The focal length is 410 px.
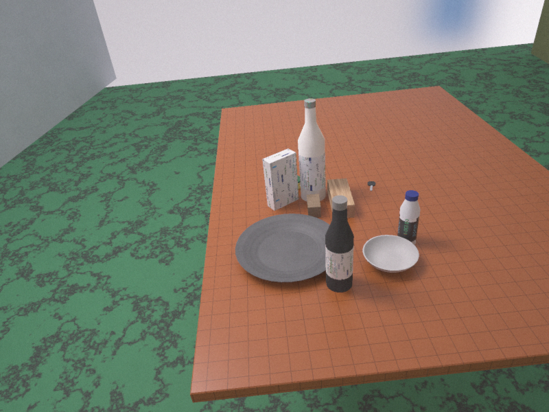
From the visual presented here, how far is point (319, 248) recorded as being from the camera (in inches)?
40.96

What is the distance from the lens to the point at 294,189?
1.217 meters

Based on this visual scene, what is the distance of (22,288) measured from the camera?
88.17 inches

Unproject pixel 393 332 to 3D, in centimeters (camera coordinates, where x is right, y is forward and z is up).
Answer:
(23.8, 81.9, -25.2)

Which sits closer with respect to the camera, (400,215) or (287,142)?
(400,215)

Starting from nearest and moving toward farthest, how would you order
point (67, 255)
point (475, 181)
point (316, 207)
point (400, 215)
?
point (400, 215), point (316, 207), point (475, 181), point (67, 255)

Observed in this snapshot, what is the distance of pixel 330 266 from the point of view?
886mm

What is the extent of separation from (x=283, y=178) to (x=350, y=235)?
0.379 metres

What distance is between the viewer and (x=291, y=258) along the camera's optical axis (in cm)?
102.0

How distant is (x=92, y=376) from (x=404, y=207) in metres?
1.513

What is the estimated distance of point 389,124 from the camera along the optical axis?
164.1 centimetres

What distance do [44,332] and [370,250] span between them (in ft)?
5.654

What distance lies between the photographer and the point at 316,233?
3.561 feet

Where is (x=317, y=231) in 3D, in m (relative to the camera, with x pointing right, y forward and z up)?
(0.114, 1.090, -0.069)

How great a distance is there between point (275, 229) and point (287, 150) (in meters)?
0.229

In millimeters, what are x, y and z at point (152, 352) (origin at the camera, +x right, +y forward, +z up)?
(-545, 1821, -652)

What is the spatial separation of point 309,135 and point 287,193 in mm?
190

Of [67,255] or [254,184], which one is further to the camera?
[67,255]

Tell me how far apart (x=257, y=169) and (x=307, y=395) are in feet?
2.953

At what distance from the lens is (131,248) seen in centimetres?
245.7

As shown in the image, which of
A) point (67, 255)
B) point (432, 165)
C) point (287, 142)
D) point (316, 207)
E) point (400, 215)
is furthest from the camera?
point (67, 255)

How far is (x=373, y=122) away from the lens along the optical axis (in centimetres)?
167.1

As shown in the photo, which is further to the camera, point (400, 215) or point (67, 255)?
point (67, 255)
